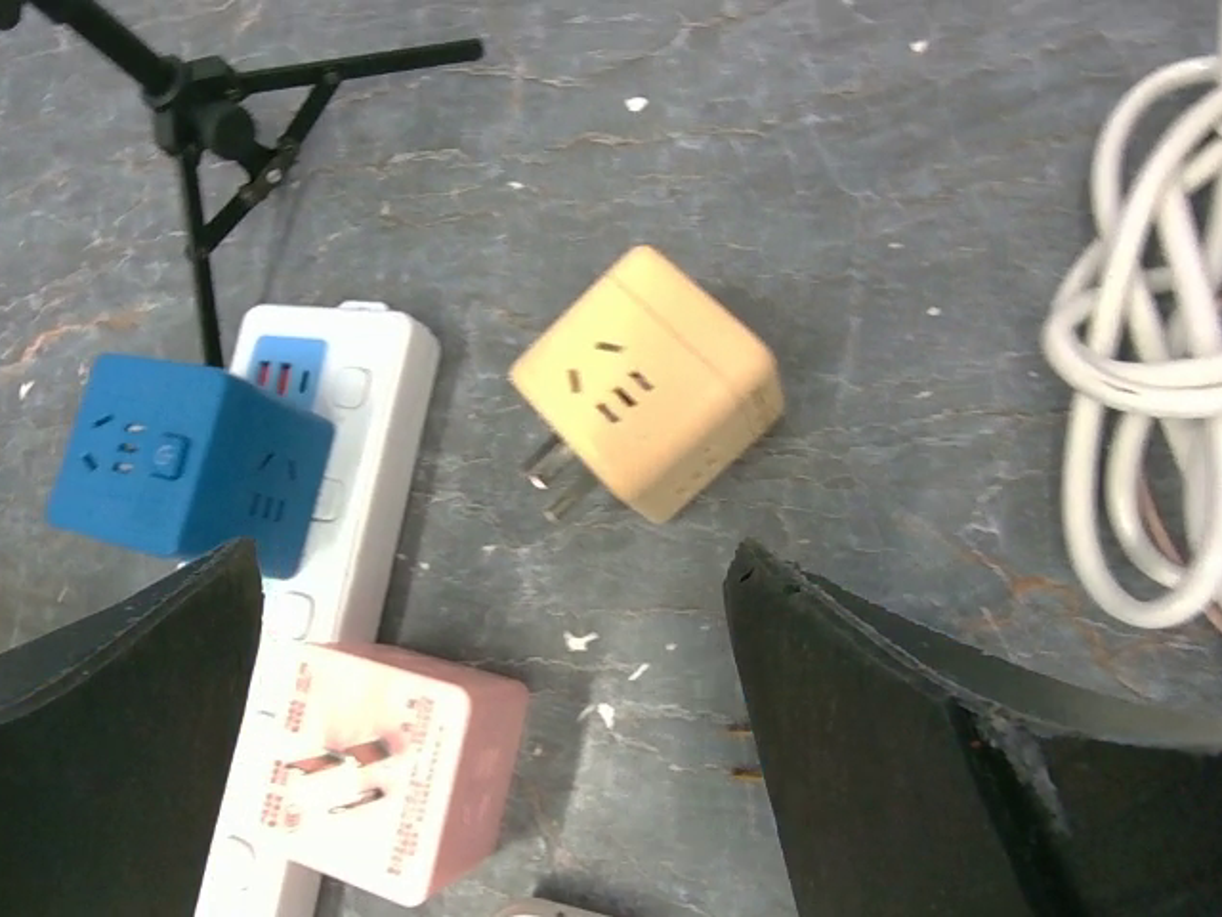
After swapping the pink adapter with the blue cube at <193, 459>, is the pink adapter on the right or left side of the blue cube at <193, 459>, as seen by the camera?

Left

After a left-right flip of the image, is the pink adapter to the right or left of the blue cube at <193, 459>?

Left

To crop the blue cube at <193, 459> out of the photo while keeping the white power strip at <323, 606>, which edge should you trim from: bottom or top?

Top

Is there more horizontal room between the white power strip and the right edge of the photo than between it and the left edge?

Yes

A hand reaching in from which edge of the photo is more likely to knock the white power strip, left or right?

Left

